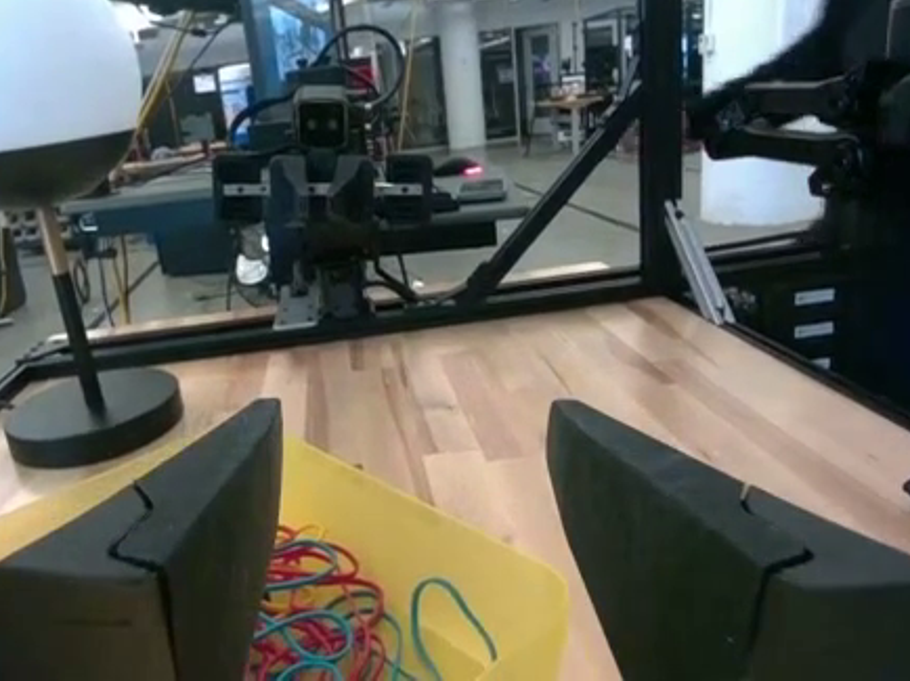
how far left-right is the bin seen at (521, 570) relative to the hand
=> Right 5.3 cm.
Forward distance along the gripper's pointing direction, fingertips to the bin seen at (521, 570)?
=> 11.5 cm.
